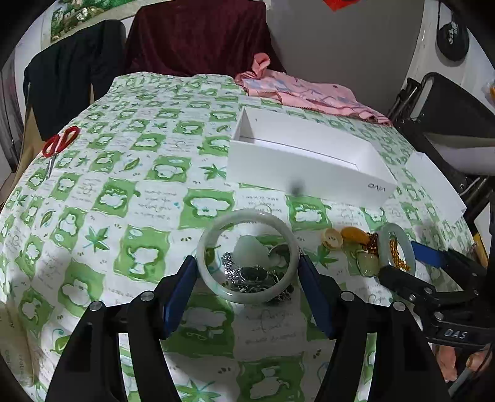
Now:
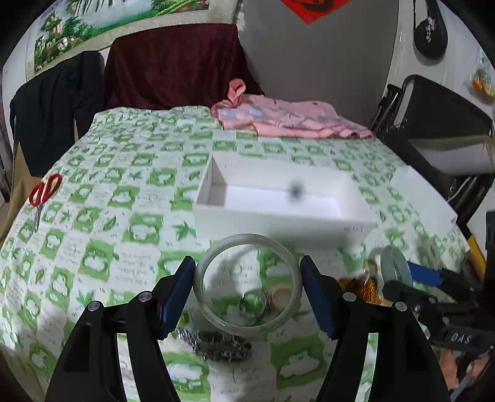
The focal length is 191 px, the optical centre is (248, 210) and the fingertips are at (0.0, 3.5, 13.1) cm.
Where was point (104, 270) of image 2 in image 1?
[122, 206]
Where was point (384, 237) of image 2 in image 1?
[400, 208]
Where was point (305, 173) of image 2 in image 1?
[331, 136]
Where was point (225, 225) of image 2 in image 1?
[256, 168]
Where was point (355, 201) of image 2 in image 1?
[376, 167]
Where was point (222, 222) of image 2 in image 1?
[255, 163]
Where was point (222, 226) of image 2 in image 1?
[254, 168]
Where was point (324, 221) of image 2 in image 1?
[351, 173]
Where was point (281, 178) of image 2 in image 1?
[307, 138]
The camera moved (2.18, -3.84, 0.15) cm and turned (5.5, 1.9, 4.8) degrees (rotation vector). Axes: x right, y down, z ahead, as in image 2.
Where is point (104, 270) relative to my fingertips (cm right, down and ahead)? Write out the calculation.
In image 1: (122, 206)
Lens distortion: too large to triangulate
Estimated depth ≈ 14.0 cm
Right of the camera ≈ -14.1 cm
Down from the camera ≈ 5.8 cm
From the fingertips = (right, down, depth) - fingertips = (-14.1, 5.8, 14.0) - (0.0, 3.5, 13.1) = (-14.1, 2.3, 0.9) cm
Between the fingers? no
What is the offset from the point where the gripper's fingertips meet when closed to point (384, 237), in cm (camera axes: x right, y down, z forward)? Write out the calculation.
In image 1: (400, 208)
Lens distortion: too large to triangulate
Estimated depth ≈ 21.5 cm
Right of the camera ≈ 18.9 cm
Down from the camera ≈ 3.8 cm
From the fingertips = (right, down, depth) - fingertips = (18.9, 3.8, 21.5) - (0.0, 3.5, 13.1) = (18.9, 0.3, 8.4) cm
Between the fingers? no
